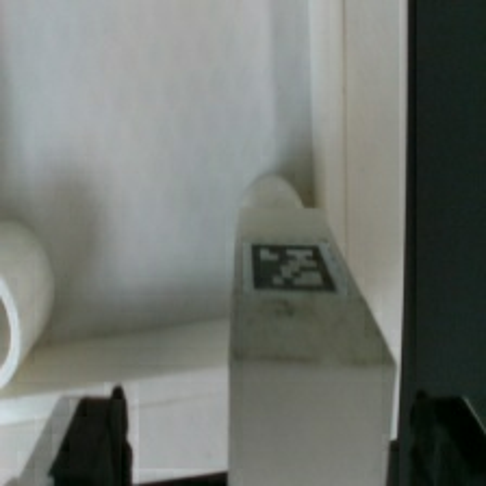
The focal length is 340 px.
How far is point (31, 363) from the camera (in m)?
0.152
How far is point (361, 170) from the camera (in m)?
0.125
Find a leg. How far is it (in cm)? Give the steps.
Position in the image: (304, 326)
Edges: (233, 346), (387, 346)
Size in pixels = 387 - 233 = 154 px
True size ≈ 3.1 cm
Depth = focal length * true size / size in pixels = 340 * 3.1 / 154 = 6.8 cm
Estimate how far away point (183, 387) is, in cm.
13.7
